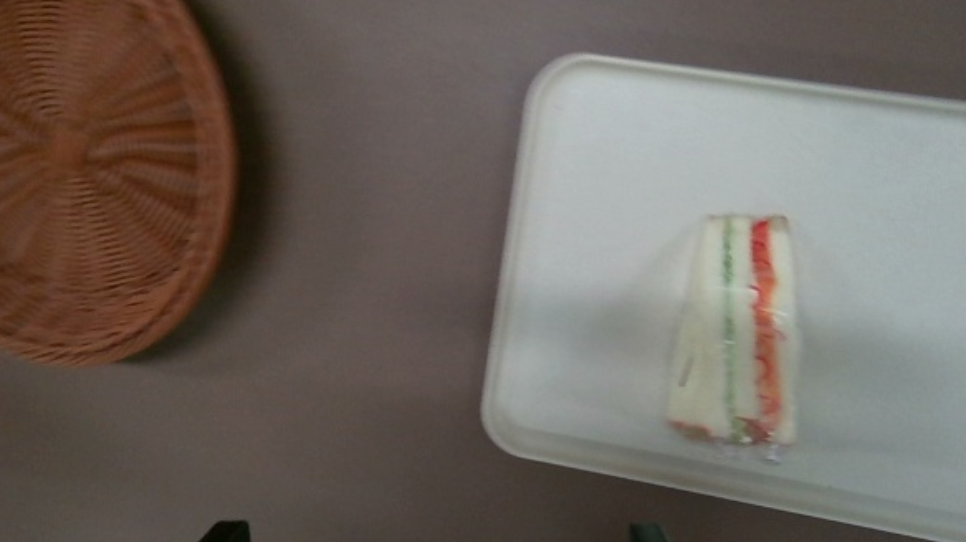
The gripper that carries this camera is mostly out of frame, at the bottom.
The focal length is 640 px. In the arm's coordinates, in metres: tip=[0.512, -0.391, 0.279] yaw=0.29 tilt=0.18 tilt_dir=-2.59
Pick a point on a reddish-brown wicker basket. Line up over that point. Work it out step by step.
Reddish-brown wicker basket: pixel (75, 134)
Where the gripper would land: (544, 316)
Error right in the image ≈ -0.325 m
Error up in the image ≈ 0.123 m
Image right, in the arm's axes = (cos(yaw), sin(yaw)) = (cos(0.29), sin(0.29)) = (0.958, 0.286)
Image up, in the arm's axes = (-sin(yaw), cos(yaw)) = (-0.286, 0.958)
Move = error right × image right + error up × image up = -0.325 × (0.958, 0.286) + 0.123 × (-0.286, 0.958) = (-0.347, 0.025) m
New position = tip + move = (0.512, -0.391) + (-0.347, 0.025) = (0.165, -0.366) m
Distance to move = √((-0.347)² + 0.025²) = 0.348 m
Already lined up (within 0.02 m)? 0.348 ≥ 0.02, so no
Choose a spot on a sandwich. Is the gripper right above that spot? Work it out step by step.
Sandwich: pixel (736, 332)
Where the gripper would land: (544, 316)
Error right in the image ≈ 0.123 m
Error up in the image ≈ -0.007 m
Image right, in the arm's axes = (cos(yaw), sin(yaw)) = (cos(0.29), sin(0.29)) = (0.958, 0.286)
Image up, in the arm's axes = (-sin(yaw), cos(yaw)) = (-0.286, 0.958)
Move = error right × image right + error up × image up = 0.123 × (0.958, 0.286) + (-0.007) × (-0.286, 0.958) = (0.120, 0.028) m
New position = tip + move = (0.512, -0.391) + (0.120, 0.028) = (0.632, -0.363) m
Distance to move = √(0.120² + 0.028²) = 0.123 m
Lined up (within 0.02 m)? 0.123 ≥ 0.02, so no
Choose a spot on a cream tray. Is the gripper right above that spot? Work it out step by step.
Cream tray: pixel (885, 167)
Where the gripper would land: (544, 316)
Error right in the image ≈ 0.199 m
Error up in the image ≈ 0.094 m
Image right, in the arm's axes = (cos(yaw), sin(yaw)) = (cos(0.29), sin(0.29)) = (0.958, 0.286)
Image up, in the arm's axes = (-sin(yaw), cos(yaw)) = (-0.286, 0.958)
Move = error right × image right + error up × image up = 0.199 × (0.958, 0.286) + 0.094 × (-0.286, 0.958) = (0.164, 0.147) m
New position = tip + move = (0.512, -0.391) + (0.164, 0.147) = (0.676, -0.244) m
Distance to move = √(0.164² + 0.147²) = 0.220 m
Lined up (within 0.02 m)? 0.220 ≥ 0.02, so no
